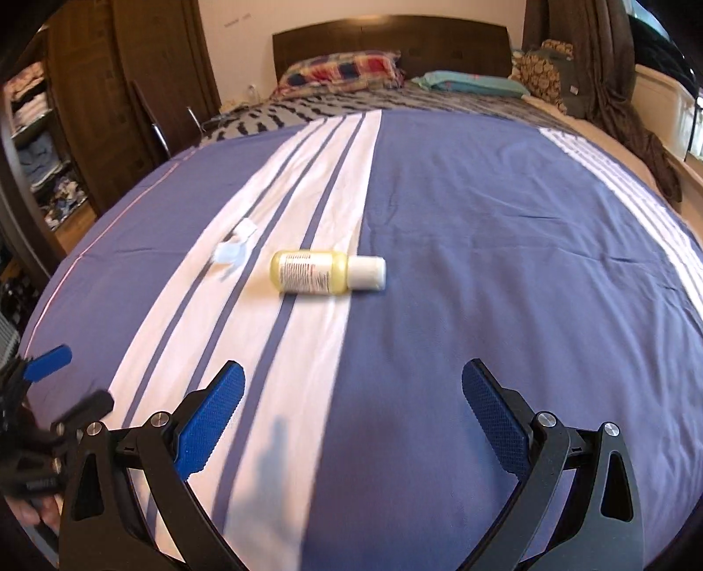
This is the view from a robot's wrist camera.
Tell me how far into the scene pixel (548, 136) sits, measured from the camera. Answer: 47.9 centimeters.
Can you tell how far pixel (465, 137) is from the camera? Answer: 41.9 centimeters.
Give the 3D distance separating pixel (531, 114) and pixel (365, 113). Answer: 66.1 centimeters.
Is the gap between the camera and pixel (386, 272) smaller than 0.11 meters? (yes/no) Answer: No.
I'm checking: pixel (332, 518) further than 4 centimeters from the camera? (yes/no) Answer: Yes.
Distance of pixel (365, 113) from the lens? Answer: 62.1 centimeters.
